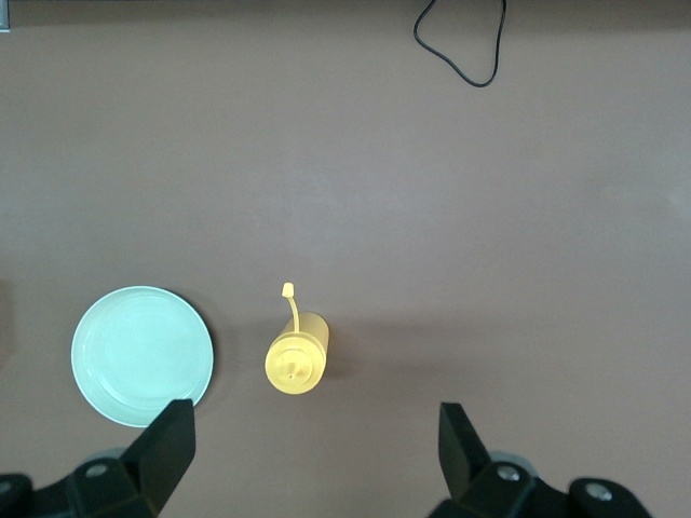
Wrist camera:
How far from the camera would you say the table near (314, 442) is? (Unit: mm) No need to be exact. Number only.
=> 602
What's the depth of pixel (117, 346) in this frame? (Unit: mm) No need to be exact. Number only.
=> 592
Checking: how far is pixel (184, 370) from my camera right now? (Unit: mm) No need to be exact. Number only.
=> 594
